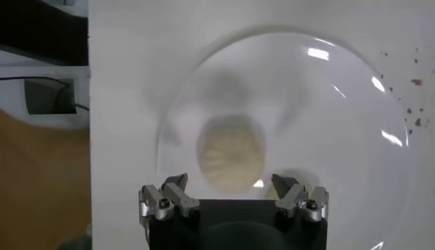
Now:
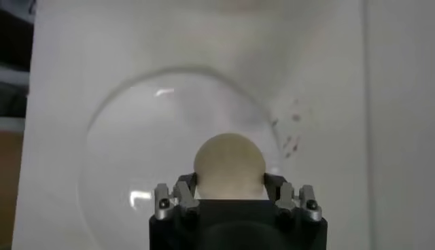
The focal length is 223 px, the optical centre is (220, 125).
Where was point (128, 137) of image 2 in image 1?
[209, 122]
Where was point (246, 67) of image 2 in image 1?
[348, 21]
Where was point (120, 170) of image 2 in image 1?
[204, 163]
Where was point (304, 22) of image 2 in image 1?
out of view
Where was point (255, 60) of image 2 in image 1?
[359, 11]
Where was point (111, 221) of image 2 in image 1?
hidden
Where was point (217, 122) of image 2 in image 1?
[317, 96]
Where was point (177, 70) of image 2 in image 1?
[261, 32]
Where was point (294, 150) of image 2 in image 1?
[418, 125]
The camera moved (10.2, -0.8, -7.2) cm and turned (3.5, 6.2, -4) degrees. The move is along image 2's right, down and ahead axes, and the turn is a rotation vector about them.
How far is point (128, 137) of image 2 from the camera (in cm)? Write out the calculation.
Same point in image 1: (209, 122)
Lens distortion: small
Corrected for the turn = (209, 122) rotated by (-3.5, -6.2, 4) degrees = (184, 134)
Disparity in x = 184 - 128 = 56 px
Pixels from centre = 184 - 220 = -36 px
Depth = (focal length * move right - pixels from centre * move ahead) / disparity = (223 * 10.2 - (-36) * (-7.2)) / 56 = (2274.6 - 259.2) / 56 = 2015.4 / 56 = 36.0 cm
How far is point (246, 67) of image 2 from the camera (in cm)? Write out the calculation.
Same point in image 1: (348, 21)
Lens distortion: small
Corrected for the turn = (348, 21) rotated by (-3.5, -6.2, 4) degrees = (321, 50)
Disparity in x = 321 - 246 = 75 px
Pixels from centre = 321 - 220 = 101 px
Depth = (focal length * move right - pixels from centre * move ahead) / disparity = (223 * 10.2 - 101 * (-7.2)) / 75 = (2274.6 - (-727.2)) / 75 = 3001.8 / 75 = 40.0 cm
